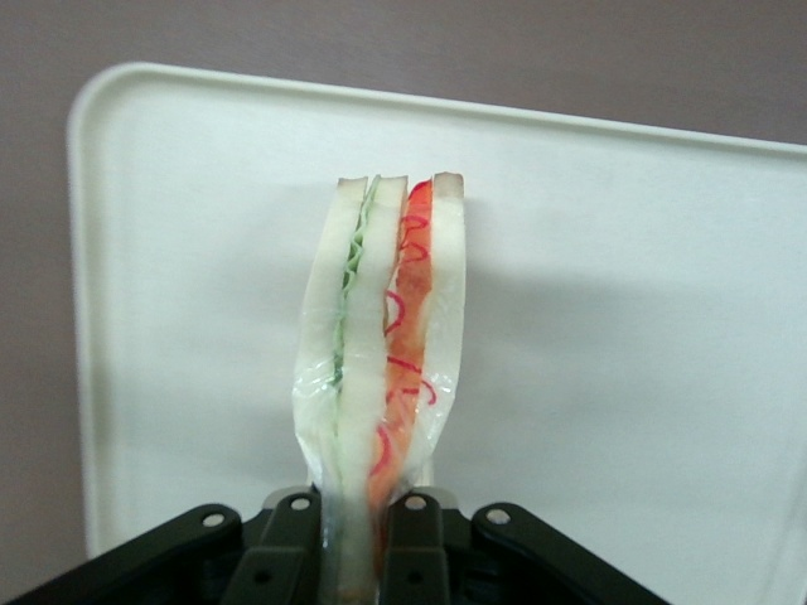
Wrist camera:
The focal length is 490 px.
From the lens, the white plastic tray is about 0.239 metres away.
